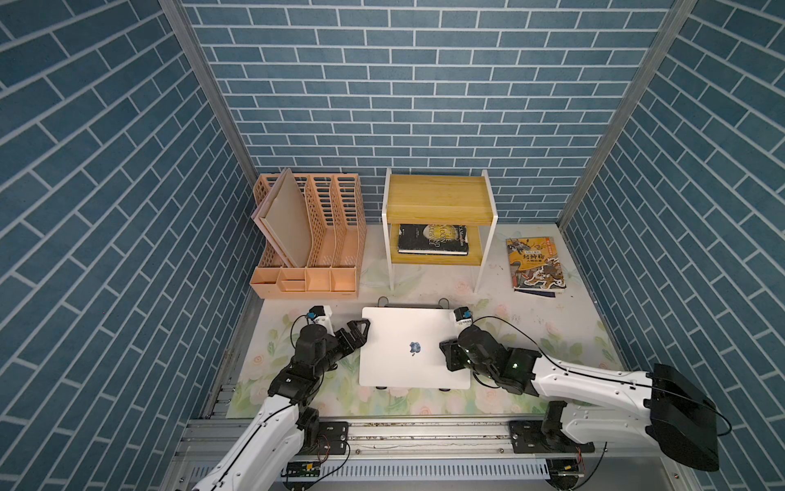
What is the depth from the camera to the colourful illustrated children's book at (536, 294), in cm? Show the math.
Edges: (516, 292), (555, 297)
Real size ~ 13.1 cm
Apparent size = sqrt((555 - 516)**2 + (297 - 292)**2) = 39 px
Focal length ~ 300 px
Depth = focal length * real size / apparent size = 300 * 13.1 / 39 = 100.8 cm
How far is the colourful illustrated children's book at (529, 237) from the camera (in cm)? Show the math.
Edges: (505, 238), (553, 236)
Real size ~ 17.4 cm
Apparent size = sqrt((553 - 505)**2 + (238 - 236)**2) = 48 px
Depth = focal length * real size / apparent size = 300 * 17.4 / 48 = 108.8 cm
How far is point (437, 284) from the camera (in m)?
1.04
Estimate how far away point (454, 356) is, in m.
0.72
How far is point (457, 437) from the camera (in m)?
0.77
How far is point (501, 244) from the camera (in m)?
1.18
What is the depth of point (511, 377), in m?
0.59
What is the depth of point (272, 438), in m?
0.52
